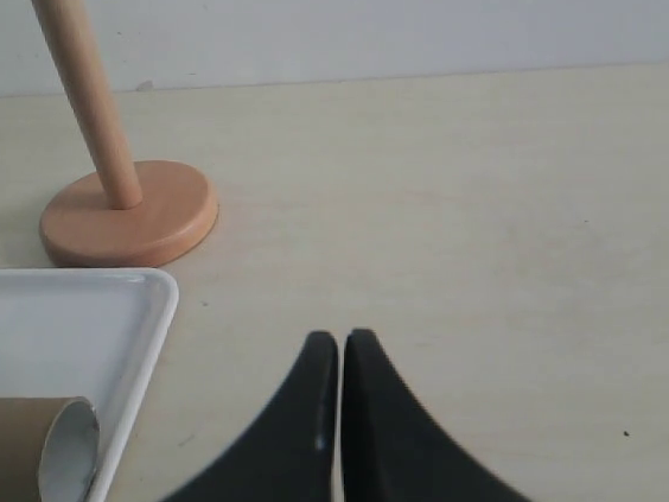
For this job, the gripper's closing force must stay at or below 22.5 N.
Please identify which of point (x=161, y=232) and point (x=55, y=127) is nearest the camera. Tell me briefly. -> Going with point (x=161, y=232).
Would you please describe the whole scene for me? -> A pair of dark gripper fingers reaches over a pale, mostly empty tabletop. On the left there is a light-coloured tray with a brown cylinder lying in it, and behind it stands a peach-coloured round base with a leaning post. A plain pale surface runs along the back.
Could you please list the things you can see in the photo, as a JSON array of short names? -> ["pale tabletop", "round base with an upright post", "light-coloured tray", "brown cylinder", "dark gripper fingers"]
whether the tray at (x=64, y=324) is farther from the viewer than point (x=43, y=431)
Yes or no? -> yes
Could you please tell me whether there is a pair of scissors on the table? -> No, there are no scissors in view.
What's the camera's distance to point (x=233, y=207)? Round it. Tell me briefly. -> Looks like 47 cm.
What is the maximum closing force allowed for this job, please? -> 22.5 N
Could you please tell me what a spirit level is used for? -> A spirit level is used to check whether a surface is perfectly horizontal or vertical.
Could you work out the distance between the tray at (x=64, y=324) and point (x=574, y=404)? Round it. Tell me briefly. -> About 30 cm, straight-line.
